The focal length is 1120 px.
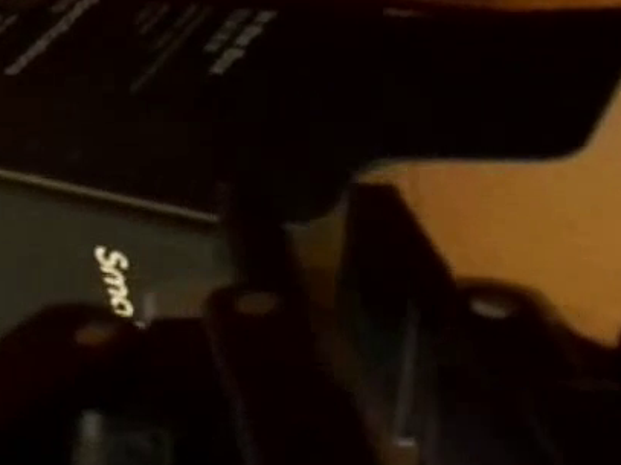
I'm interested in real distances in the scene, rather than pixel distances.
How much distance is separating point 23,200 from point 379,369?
7.2cm

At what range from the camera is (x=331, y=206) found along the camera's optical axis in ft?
0.567

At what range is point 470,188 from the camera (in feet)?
0.761

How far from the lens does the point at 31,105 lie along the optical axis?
0.677 feet

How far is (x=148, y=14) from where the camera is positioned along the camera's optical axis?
229mm

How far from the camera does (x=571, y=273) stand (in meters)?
0.234

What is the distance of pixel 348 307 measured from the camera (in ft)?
0.543

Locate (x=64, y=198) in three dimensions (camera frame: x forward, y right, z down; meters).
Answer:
(0.184, -0.041, -0.005)

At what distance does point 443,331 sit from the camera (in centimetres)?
12.9

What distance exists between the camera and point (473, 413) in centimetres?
11.8

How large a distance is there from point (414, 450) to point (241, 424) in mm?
47

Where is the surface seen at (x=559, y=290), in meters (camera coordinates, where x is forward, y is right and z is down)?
(0.238, 0.048, 0.011)

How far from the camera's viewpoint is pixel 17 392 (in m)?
0.107

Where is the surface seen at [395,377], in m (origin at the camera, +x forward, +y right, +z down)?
(0.146, 0.010, 0.018)
